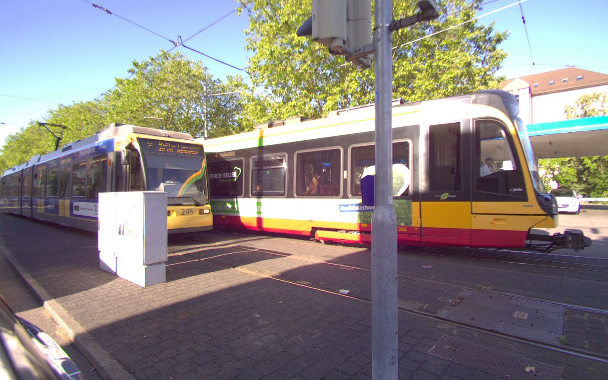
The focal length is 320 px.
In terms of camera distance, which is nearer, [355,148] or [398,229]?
[398,229]

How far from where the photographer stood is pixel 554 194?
18.0ft

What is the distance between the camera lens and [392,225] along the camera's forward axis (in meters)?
6.95

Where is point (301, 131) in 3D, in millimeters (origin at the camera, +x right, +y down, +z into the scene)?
(53, -1534, 8646)

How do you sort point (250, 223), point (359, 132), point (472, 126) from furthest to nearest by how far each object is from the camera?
point (250, 223)
point (359, 132)
point (472, 126)

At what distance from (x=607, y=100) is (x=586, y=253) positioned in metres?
50.9

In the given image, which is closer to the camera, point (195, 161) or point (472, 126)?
point (472, 126)

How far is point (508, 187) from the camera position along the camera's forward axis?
18.8 feet

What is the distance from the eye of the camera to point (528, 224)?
18.4 feet

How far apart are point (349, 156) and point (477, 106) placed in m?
4.57

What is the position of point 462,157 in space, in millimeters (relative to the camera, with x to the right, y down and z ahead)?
(3144, -592, 6099)

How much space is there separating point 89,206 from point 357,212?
26.3 feet

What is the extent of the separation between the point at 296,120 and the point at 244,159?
2.09 m

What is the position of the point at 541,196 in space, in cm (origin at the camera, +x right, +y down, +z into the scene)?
(422, 13, 550)

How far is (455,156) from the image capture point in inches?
243

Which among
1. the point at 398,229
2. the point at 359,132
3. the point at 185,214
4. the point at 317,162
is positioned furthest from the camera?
the point at 185,214

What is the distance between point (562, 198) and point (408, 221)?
2.59 m

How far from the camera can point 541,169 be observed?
216 inches

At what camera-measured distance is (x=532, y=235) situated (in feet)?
18.3

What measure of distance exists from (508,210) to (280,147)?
5.72 metres

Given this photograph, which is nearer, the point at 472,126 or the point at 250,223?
the point at 472,126

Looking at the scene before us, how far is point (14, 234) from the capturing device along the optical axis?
12.3 metres

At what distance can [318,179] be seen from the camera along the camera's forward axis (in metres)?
8.17
